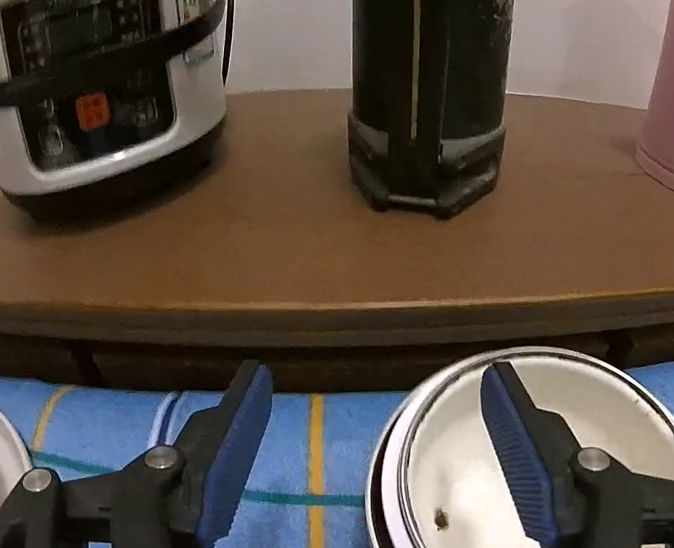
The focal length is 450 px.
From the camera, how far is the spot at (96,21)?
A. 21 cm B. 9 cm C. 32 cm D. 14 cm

A

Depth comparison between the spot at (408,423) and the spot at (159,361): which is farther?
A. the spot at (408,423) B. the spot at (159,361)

B

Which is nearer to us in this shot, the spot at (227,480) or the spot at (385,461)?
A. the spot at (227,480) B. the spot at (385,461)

A

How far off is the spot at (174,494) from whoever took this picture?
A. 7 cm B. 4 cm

A

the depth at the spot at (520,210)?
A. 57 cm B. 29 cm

B

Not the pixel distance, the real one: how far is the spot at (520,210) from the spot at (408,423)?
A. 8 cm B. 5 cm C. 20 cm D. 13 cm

C

